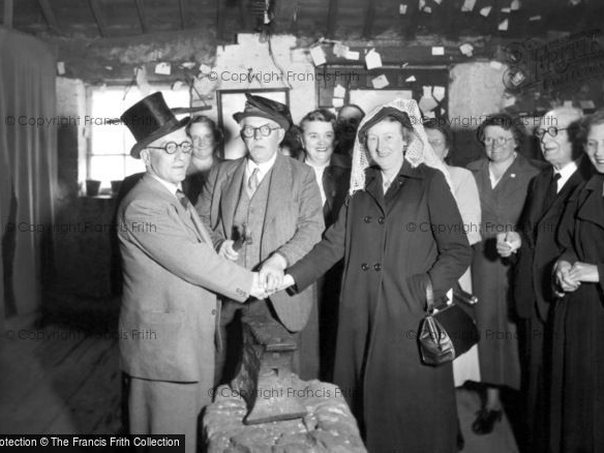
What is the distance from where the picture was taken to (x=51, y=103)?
658cm

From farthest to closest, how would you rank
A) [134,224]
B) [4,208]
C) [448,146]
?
[4,208]
[448,146]
[134,224]

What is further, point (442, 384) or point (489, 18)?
point (489, 18)

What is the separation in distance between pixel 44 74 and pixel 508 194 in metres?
5.42

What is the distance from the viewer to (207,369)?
2649 mm

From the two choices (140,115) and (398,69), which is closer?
(140,115)

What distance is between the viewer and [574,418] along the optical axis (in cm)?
284

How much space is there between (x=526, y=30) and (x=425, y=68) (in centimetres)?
128

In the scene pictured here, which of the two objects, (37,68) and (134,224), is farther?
(37,68)

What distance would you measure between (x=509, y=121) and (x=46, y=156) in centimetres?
532

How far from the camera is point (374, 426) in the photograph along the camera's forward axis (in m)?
2.83

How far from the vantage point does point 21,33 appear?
6.04 meters

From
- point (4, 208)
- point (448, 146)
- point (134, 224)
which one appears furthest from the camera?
point (4, 208)

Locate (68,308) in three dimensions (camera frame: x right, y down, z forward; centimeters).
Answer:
(-290, 102, 666)

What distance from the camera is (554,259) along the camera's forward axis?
3138 mm

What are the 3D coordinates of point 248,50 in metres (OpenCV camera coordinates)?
(-0.65, -2.15, 6.60)

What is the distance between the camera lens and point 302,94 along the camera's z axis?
6610mm

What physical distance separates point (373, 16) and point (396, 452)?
507cm

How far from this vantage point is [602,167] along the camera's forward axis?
280 centimetres

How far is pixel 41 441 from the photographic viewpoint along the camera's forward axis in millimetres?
3651

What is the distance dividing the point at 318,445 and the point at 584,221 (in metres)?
1.90

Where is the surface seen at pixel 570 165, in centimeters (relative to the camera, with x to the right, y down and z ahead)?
(161, -36, 333)

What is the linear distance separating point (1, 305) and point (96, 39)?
3367 millimetres
